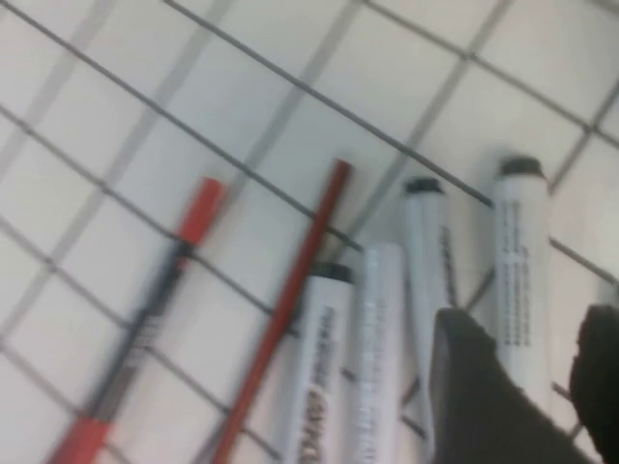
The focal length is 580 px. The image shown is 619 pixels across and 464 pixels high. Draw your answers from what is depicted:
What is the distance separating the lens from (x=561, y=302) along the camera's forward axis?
19.2 cm

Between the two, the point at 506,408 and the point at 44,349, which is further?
the point at 44,349

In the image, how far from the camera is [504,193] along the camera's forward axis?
0.615ft

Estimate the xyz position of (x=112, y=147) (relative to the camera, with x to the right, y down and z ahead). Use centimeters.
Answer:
(-7.8, -3.8, 24.2)

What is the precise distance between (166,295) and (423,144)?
109mm

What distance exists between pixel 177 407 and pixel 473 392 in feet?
0.533

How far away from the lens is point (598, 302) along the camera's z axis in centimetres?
19.0

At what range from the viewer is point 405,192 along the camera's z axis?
202 millimetres

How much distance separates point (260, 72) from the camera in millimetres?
229

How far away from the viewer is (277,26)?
22.8cm

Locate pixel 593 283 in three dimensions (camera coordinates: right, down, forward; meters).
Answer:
(0.094, 0.015, 0.190)

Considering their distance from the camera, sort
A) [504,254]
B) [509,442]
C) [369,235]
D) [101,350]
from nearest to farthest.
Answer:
[509,442] < [504,254] < [369,235] < [101,350]

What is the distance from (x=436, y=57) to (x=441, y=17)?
0.014 metres

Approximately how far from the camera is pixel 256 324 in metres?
0.217

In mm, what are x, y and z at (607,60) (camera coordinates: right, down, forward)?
(101, -59, 194)

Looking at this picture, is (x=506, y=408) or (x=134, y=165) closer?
(x=506, y=408)

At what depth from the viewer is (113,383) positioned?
0.716 ft

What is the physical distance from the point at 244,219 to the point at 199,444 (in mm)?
85

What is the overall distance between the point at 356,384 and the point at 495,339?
0.160ft

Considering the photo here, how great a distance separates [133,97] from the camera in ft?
0.795

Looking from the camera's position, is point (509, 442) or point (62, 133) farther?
point (62, 133)

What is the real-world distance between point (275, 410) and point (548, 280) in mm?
103

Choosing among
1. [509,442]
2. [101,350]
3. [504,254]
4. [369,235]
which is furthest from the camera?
[101,350]
